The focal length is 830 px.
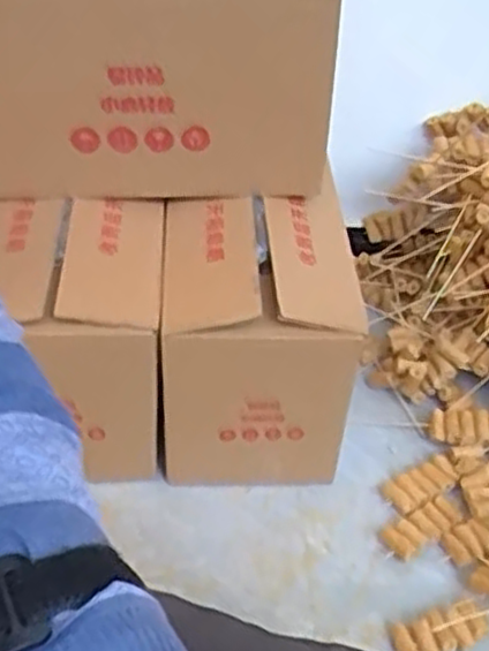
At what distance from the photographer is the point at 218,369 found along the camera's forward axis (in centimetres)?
80.4

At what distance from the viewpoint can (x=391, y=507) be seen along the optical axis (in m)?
0.920

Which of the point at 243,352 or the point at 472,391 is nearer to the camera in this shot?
the point at 243,352

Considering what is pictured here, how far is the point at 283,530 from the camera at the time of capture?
0.922 metres

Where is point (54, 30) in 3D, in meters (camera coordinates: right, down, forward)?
(-0.177, -0.275, 0.767)

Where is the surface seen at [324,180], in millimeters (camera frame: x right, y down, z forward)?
(89, -161, 906)

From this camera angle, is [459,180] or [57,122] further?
[459,180]

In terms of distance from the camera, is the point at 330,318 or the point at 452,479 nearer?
the point at 330,318

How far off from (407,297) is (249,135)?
15.07 inches

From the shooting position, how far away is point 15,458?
0.309m

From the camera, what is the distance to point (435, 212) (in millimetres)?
1064

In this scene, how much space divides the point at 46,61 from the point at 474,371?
0.590m

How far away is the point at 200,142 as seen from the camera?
843mm

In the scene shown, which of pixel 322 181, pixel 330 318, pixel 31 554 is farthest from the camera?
pixel 322 181

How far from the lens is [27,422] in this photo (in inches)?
12.76

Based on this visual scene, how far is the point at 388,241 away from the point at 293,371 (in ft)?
1.368

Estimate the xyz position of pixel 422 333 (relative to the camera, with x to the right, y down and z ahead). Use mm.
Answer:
(227, 10, 1045)

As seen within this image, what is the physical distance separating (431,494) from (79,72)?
0.581 meters

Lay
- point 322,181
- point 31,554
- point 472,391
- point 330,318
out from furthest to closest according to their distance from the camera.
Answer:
point 472,391
point 322,181
point 330,318
point 31,554

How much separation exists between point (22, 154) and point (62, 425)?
55.8 centimetres

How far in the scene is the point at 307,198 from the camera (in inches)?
35.30

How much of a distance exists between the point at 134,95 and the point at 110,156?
7.6cm

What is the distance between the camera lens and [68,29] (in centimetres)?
76.3
